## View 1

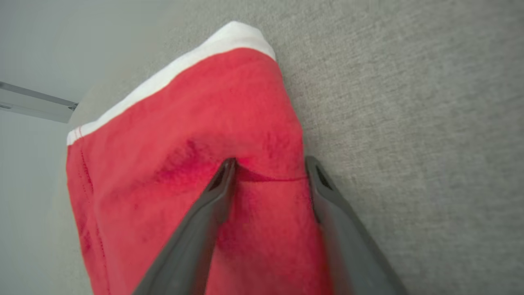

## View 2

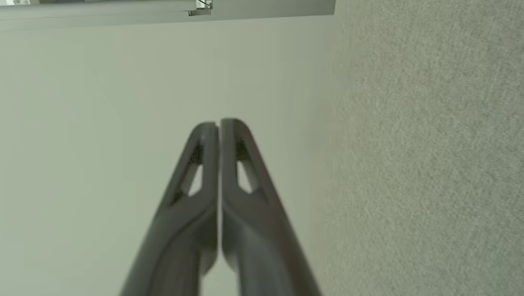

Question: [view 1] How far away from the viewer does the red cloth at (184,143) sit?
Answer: The red cloth at (184,143) sits about 9.8 cm away.

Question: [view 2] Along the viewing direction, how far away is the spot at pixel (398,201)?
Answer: Maybe 30.1 cm.

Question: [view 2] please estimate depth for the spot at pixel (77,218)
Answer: Around 95.1 cm.

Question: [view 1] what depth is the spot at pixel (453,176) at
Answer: Roughly 7.3 cm from the viewpoint.

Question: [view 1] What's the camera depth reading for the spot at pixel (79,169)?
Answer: Around 14.4 cm.

